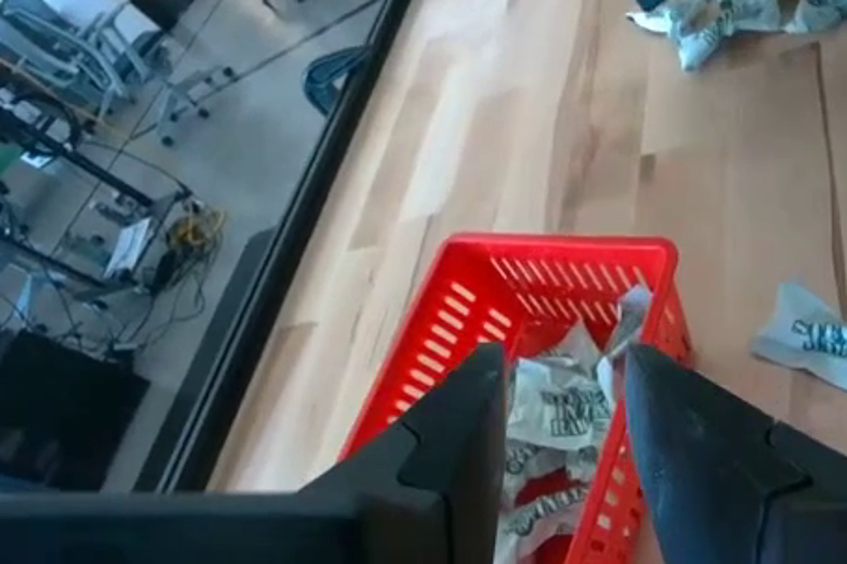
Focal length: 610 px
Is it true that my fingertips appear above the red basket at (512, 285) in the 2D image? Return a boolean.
False
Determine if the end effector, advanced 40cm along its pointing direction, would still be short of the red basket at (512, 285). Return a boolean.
False
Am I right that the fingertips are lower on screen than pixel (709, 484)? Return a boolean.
False
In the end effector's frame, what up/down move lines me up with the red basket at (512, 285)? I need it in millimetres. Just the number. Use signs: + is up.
-46
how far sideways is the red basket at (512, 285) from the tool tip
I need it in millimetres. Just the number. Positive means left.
+10
